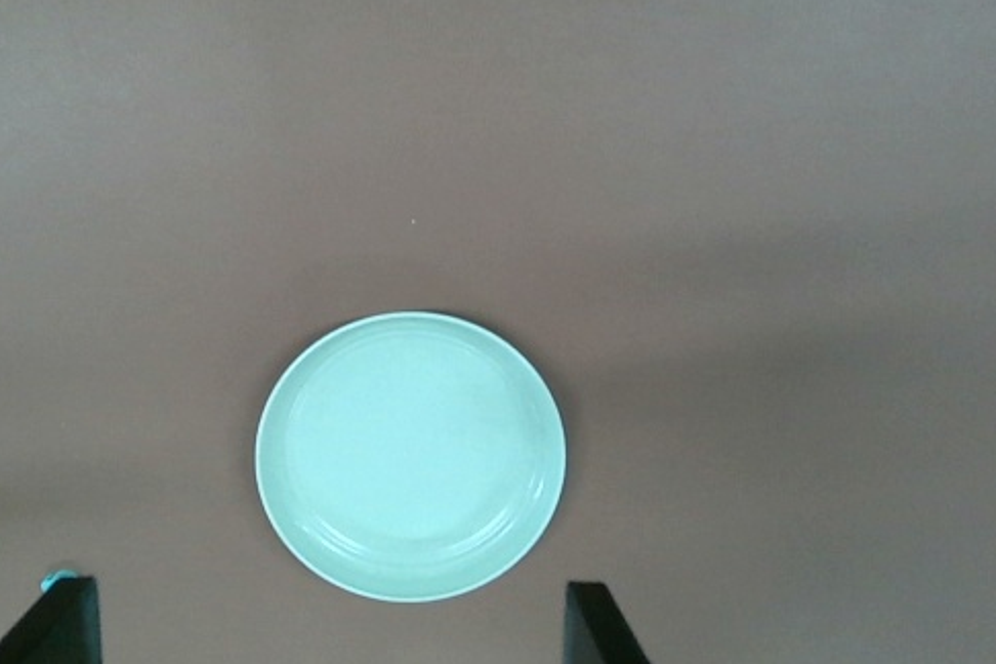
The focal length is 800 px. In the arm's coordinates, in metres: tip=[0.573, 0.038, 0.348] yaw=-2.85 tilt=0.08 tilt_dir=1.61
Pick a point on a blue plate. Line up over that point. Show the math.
Blue plate: at (412, 435)
Spot straight below the gripper: (380, 298)
Gap right in the picture ≈ 0.020 m
Gap up in the picture ≈ -0.093 m
Picture right, in the arm's axes = (cos(yaw), sin(yaw)) = (cos(-2.85), sin(-2.85)) = (-0.958, -0.287)
Picture up, in the arm's axes = (-sin(yaw), cos(yaw)) = (0.287, -0.958)
Move = gap right · picture right + gap up · picture up = 0.020 · (-0.958, -0.287) + (-0.093) · (0.287, -0.958) = (-0.046, 0.083) m
Target = tip + move = (0.573, 0.038) + (-0.046, 0.083) = (0.527, 0.121) m
Distance to move = √((-0.046)² + 0.083²) = 0.095 m
Lined up before the move (within 0.02 m)? 0.095 ≥ 0.02, so no
